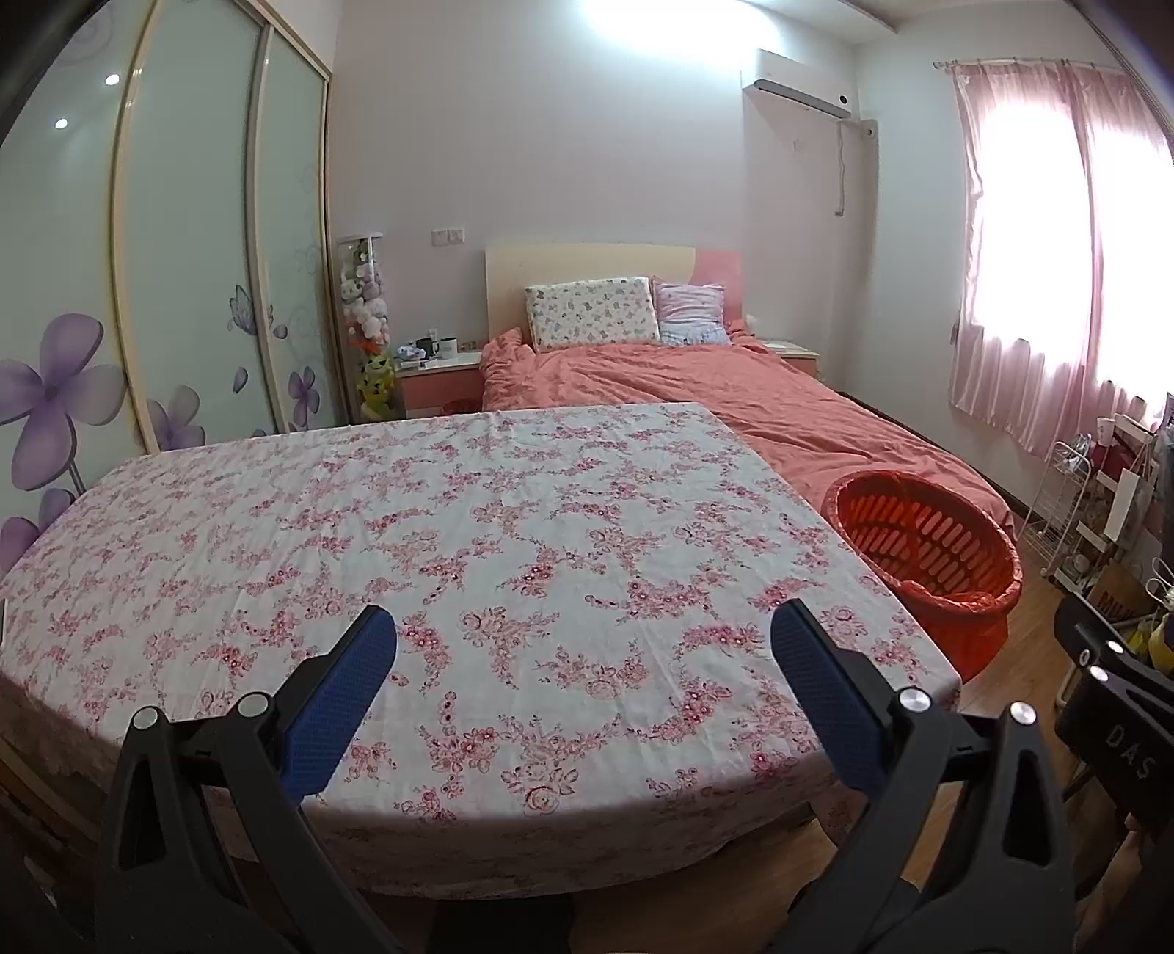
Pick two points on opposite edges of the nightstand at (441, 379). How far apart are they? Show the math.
Physical span ≈ 23.3 cm
Edges: (437, 358), (446, 404)
Span in pixels = √((446 − 437)² + (404 − 358)²) = 47 px
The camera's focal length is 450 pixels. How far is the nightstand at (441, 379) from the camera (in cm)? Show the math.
Depth = focal length × physical span / span in pixels = 450 × 23.3 / 47 = 223.1 cm
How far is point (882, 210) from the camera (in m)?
2.272
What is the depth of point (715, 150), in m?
2.149
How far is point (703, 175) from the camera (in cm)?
221.5
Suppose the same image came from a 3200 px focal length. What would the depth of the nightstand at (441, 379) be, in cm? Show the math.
Depth = focal length × physical span / span in pixels = 3200 × 23.3 / 47 = 1586.4 cm
